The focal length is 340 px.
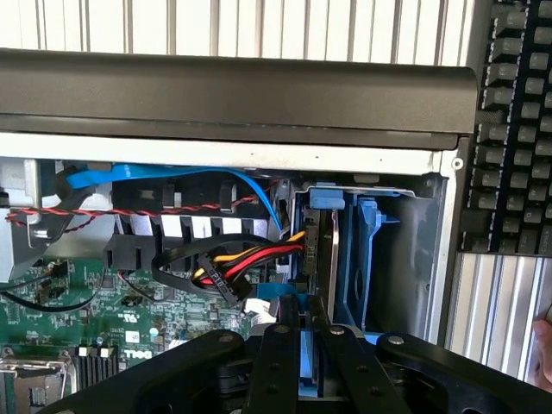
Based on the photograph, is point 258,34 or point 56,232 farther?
point 258,34

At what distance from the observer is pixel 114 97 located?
0.483 feet

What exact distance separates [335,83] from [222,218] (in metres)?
0.117

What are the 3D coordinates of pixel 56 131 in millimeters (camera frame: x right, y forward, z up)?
(-98, 151, 36)

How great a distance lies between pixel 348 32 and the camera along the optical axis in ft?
1.010

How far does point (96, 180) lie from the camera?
167 mm

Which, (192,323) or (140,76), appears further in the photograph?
(192,323)

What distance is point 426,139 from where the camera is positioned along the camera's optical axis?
147 mm

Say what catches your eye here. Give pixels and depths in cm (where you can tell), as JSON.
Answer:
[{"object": "blue SATA cable", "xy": [153, 172]}, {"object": "disk", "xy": [321, 259], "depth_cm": 17.5}, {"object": "thin blue strip", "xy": [308, 366]}, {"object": "black keyboard", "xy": [518, 122], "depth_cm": 28.2}]

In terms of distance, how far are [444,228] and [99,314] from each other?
31.6 cm

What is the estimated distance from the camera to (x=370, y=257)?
0.193 metres

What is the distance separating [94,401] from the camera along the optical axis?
7.1cm

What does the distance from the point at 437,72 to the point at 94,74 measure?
0.492ft

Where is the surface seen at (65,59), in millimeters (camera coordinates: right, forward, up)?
(-93, 149, 67)

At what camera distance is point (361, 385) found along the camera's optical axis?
0.242 ft

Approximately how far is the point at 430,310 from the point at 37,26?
0.396m

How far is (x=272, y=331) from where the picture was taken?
0.104m

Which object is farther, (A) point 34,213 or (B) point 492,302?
(B) point 492,302
